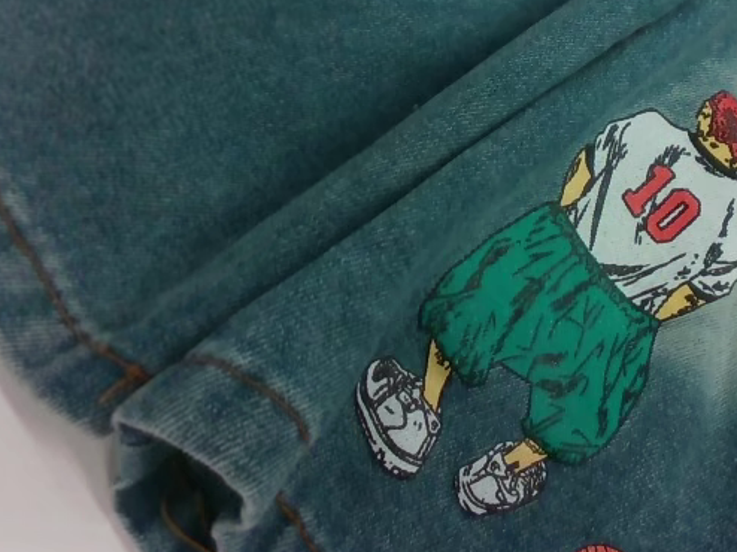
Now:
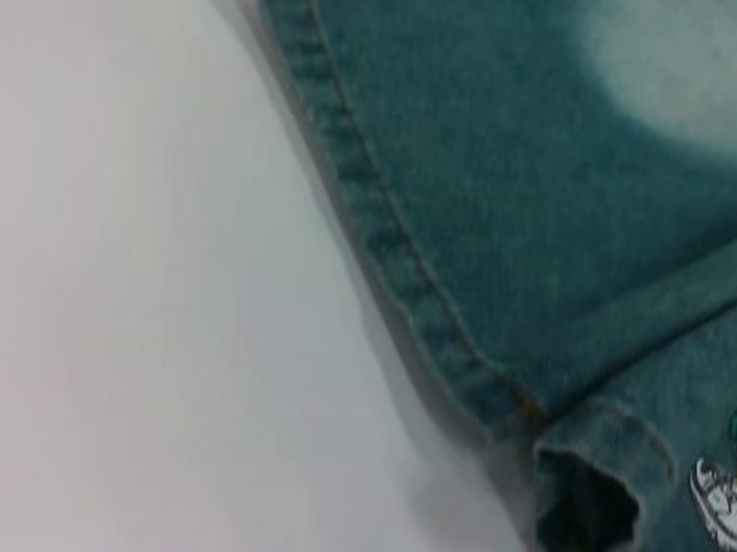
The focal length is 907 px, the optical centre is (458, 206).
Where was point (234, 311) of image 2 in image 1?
out of view
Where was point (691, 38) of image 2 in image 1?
out of view
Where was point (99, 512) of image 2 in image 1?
out of view
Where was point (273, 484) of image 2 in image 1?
out of view
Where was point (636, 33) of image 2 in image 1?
out of view
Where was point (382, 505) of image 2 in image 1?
out of view
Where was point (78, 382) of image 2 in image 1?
out of view
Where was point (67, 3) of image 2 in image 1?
out of view
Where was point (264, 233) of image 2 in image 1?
out of view
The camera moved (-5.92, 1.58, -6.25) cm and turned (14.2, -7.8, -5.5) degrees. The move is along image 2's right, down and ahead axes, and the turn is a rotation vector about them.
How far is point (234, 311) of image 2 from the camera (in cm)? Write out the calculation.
Same point in image 1: out of view, so can't triangulate
Estimated depth: about 22.5 cm
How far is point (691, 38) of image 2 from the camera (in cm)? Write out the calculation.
Same point in image 1: out of view, so can't triangulate
Estimated depth: about 36.9 cm
